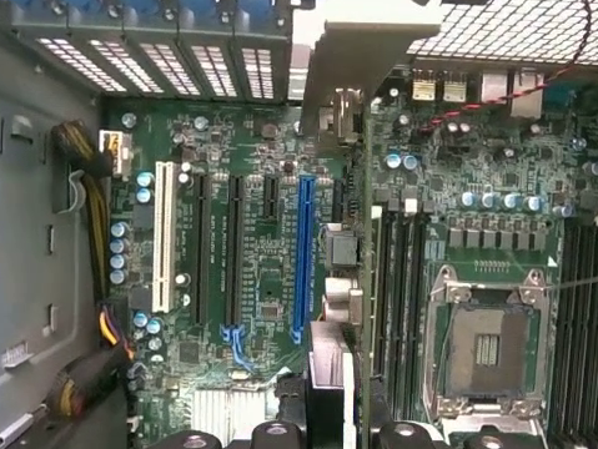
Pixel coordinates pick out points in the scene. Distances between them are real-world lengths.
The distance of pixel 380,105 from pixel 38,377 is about 22.9 cm.
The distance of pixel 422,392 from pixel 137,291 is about 18.2 cm.
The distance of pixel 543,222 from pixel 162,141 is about 23.4 cm.
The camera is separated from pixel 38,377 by 22.0 cm.
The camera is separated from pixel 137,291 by 28.7 cm.
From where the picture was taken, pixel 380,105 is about 29.3 cm away.
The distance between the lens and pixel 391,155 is 28.8 cm.
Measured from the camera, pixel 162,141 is 29.0 cm away.
